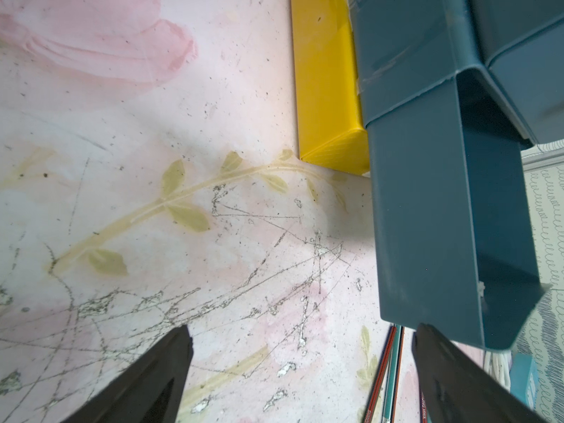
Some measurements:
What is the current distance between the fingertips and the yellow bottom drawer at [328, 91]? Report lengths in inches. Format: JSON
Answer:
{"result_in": 7.1}
